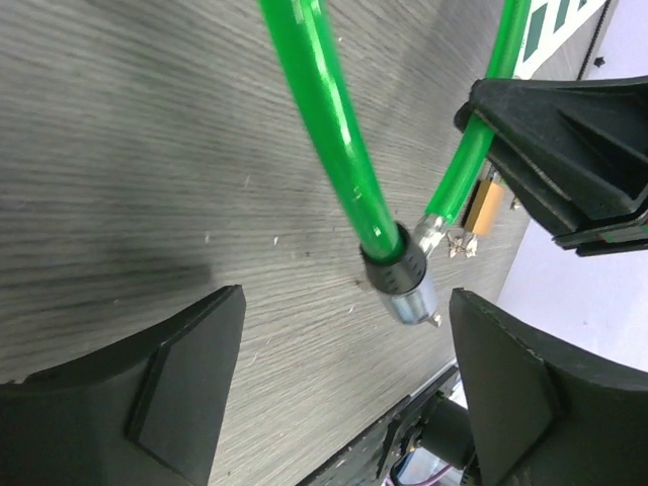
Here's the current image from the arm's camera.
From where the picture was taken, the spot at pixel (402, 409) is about 426 mm away.
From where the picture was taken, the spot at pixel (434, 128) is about 252 mm away.
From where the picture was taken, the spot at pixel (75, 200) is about 106 mm away.
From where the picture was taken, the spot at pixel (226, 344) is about 130 mm away.
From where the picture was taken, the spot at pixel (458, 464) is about 453 mm away.
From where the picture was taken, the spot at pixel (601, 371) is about 73 mm away.
